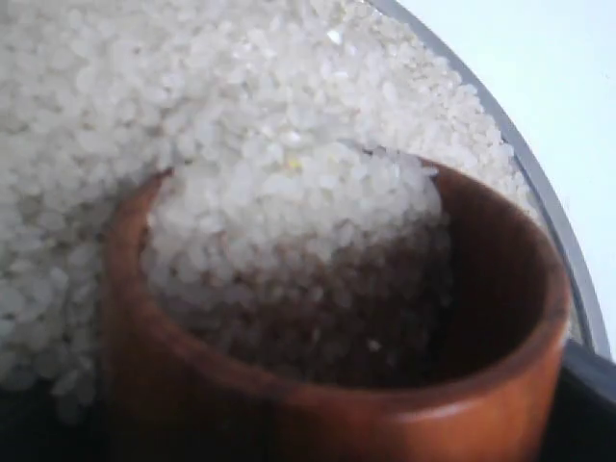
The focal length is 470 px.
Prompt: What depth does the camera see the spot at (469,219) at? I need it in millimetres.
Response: 101 mm from the camera.

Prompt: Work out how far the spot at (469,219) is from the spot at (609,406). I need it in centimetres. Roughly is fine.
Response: It's about 4 cm.

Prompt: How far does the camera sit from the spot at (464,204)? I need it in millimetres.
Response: That's 101 mm.

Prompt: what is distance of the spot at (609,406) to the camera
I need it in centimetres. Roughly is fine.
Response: Roughly 7 cm.

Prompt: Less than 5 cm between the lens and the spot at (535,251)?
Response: no

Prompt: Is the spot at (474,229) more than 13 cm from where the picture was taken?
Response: no

